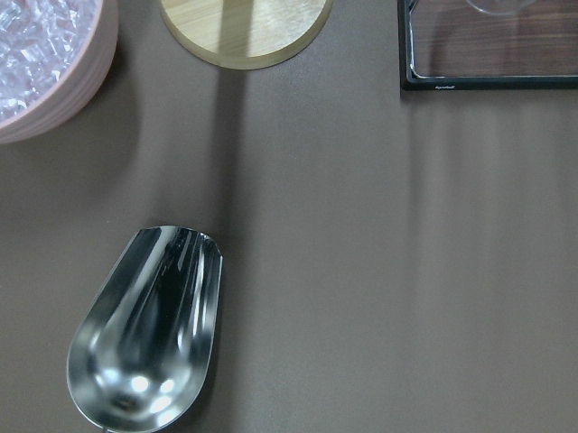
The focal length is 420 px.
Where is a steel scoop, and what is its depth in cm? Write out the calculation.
Position in the image: (149, 329)
Endpoints: (95, 299), (209, 363)
Span in the image = √((209 - 95)² + (363 - 299)²) = 131 px
Actual span ≈ 9.6 cm
Distance = focal length × actual span / span in the image = 420 × 9.6 / 131 = 30.8 cm
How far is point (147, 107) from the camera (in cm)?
34.7
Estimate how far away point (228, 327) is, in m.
0.334
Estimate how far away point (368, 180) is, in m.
0.344
